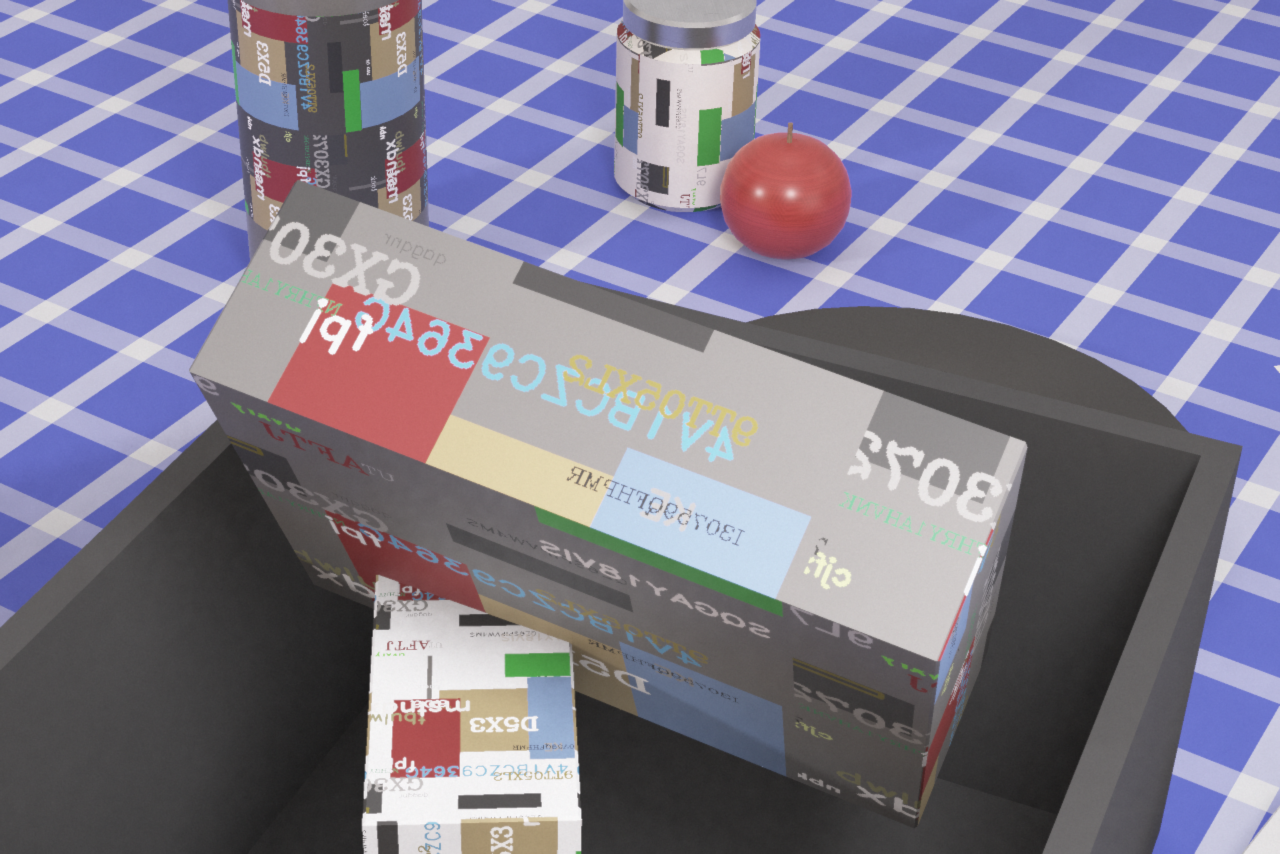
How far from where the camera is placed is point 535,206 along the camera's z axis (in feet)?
3.88

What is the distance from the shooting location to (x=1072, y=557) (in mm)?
760

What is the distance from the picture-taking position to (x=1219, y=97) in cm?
130.4

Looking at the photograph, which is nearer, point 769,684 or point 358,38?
point 769,684

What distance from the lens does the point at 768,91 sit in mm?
1296

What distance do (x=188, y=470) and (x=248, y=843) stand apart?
16.3cm

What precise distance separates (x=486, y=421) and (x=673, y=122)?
59.5 cm

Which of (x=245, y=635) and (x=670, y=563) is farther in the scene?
(x=245, y=635)

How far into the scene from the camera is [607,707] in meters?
0.86

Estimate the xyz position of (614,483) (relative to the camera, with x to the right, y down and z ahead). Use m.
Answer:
(-0.006, 0.014, 0.563)

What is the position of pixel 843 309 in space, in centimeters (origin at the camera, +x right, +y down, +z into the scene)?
(9.6, -5.5, 107.7)

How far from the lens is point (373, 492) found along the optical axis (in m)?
0.61

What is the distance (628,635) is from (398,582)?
87 mm

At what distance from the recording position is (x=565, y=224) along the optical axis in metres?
1.17

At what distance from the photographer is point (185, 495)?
2.274ft

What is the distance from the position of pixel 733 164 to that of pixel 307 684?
419 mm
